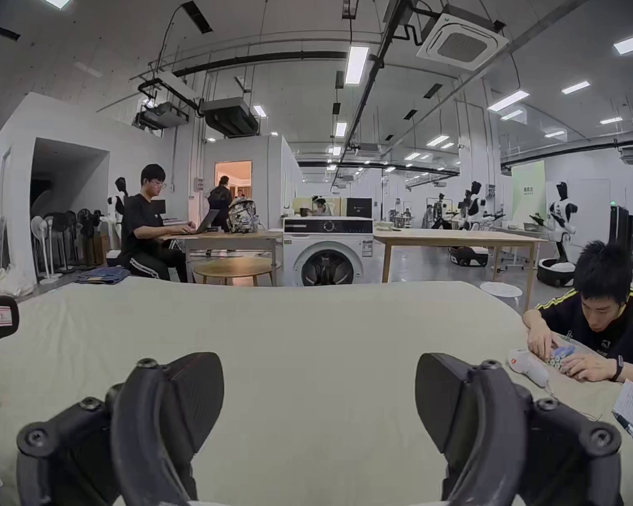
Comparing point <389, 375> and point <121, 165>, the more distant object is point <121, 165>.
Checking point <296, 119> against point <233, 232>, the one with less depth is point <233, 232>.
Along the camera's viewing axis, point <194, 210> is 590 cm out.
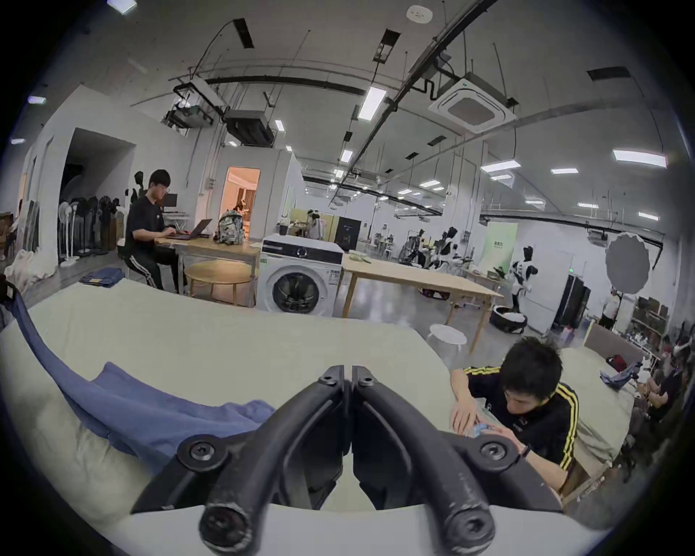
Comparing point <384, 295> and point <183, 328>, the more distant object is point <384, 295>.
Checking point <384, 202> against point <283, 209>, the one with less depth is point <283, 209>.
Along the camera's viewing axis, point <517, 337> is 272 cm out.
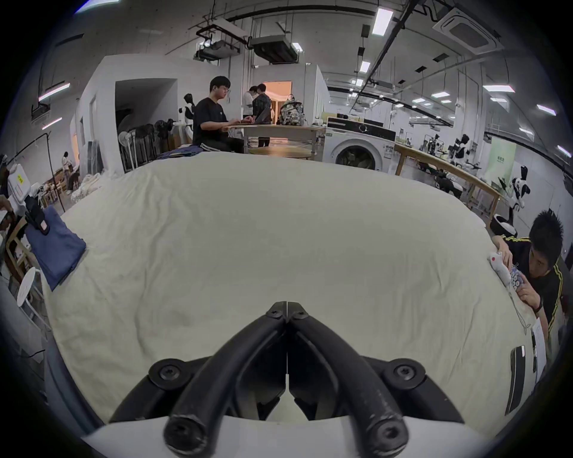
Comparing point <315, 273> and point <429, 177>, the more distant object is point <429, 177>.
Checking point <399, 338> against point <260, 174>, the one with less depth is point <399, 338>.
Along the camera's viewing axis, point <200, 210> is 39 cm out.
